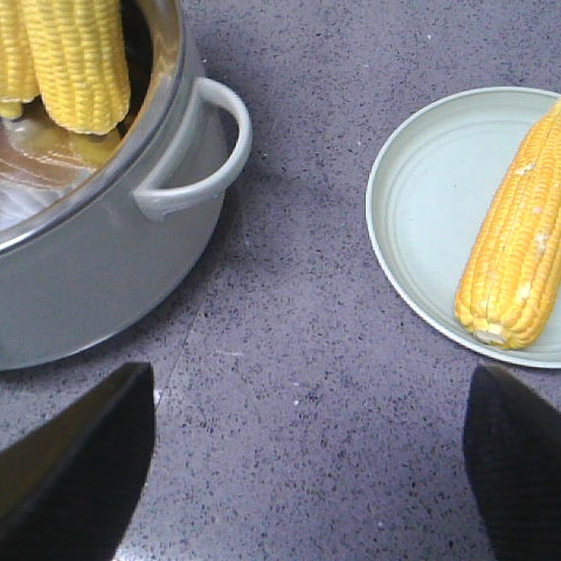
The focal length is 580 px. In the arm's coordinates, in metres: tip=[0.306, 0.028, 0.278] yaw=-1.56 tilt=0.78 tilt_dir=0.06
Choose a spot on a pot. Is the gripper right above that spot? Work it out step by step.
Pot: pixel (56, 257)
Where the gripper would land: (324, 477)
Error right in the image: about -0.114 m
Error up in the image: about 0.080 m
Image right, in the arm's axes = (cos(yaw), sin(yaw)) = (cos(-1.56), sin(-1.56)) = (0.011, -1.000)
Image up, in the arm's axes = (-sin(yaw), cos(yaw)) = (1.000, 0.011)
Move = error right * image right + error up * image up = -0.114 * (0.011, -1.000) + 0.080 * (1.000, 0.011) = (0.079, 0.115) m
New position = tip + move = (0.306, 0.028) + (0.079, 0.115) = (0.385, 0.143) m
Length of the move = sqrt(0.079^2 + 0.115^2) = 0.140 m
Lined up (within 0.02 m)? 0.140 >= 0.02, so no
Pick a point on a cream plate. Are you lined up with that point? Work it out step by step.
Cream plate: pixel (438, 170)
Where the gripper would land: (324, 477)
Error right in the image: about 0.076 m
Error up in the image: about 0.196 m
Image right, in the arm's axes = (cos(yaw), sin(yaw)) = (cos(-1.56), sin(-1.56)) = (0.011, -1.000)
Image up, in the arm's axes = (-sin(yaw), cos(yaw)) = (1.000, 0.011)
Move = error right * image right + error up * image up = 0.076 * (0.011, -1.000) + 0.196 * (1.000, 0.011) = (0.197, -0.074) m
New position = tip + move = (0.306, 0.028) + (0.197, -0.074) = (0.503, -0.046) m
Length of the move = sqrt(0.197^2 + (-0.074)^2) = 0.210 m
Lined up (within 0.02 m)? 0.210 >= 0.02, so no
